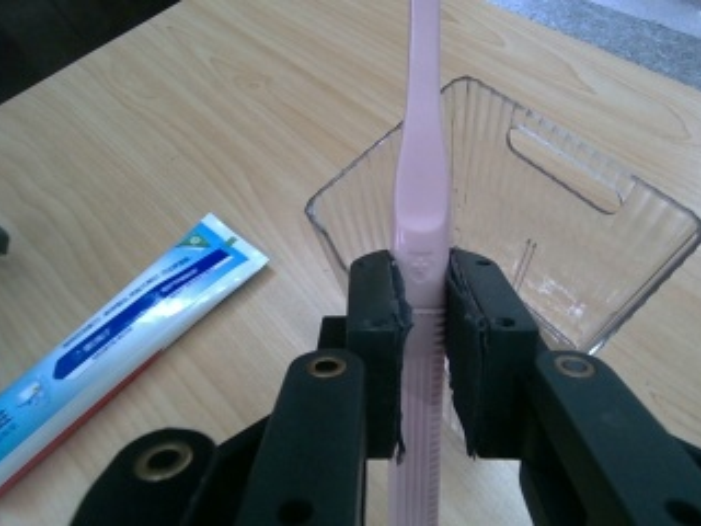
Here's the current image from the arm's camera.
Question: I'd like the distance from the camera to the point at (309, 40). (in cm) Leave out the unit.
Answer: 41.5

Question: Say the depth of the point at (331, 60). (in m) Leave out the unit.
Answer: 0.397

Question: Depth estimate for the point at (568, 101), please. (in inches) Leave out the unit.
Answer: 13.2

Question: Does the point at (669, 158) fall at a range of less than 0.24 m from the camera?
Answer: no

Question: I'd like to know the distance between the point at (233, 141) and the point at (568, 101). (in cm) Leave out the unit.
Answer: 24.8

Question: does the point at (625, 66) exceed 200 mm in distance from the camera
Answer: yes

